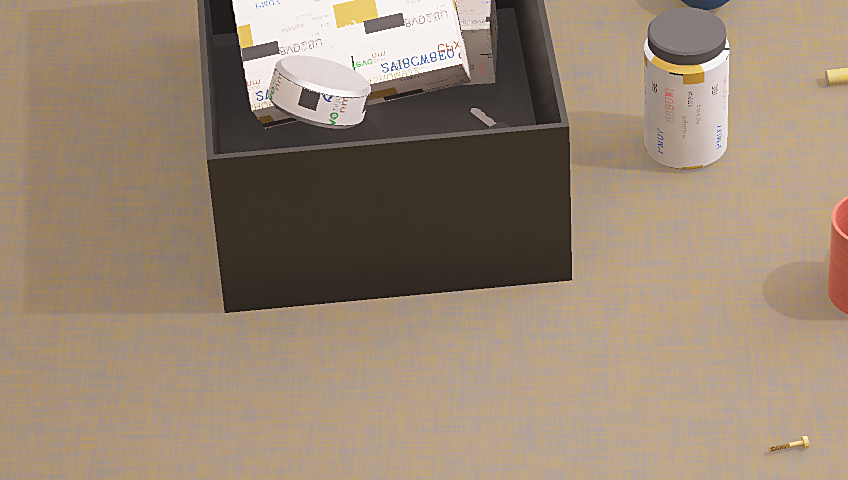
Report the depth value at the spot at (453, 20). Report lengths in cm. 273 centimetres
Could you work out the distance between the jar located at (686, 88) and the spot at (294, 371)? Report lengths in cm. 43 centimetres
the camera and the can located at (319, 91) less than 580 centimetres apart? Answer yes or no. yes
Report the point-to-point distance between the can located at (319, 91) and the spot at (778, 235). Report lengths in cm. 42 centimetres
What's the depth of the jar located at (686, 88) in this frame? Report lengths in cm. 273 centimetres
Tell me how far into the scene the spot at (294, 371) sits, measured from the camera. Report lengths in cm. 262 centimetres
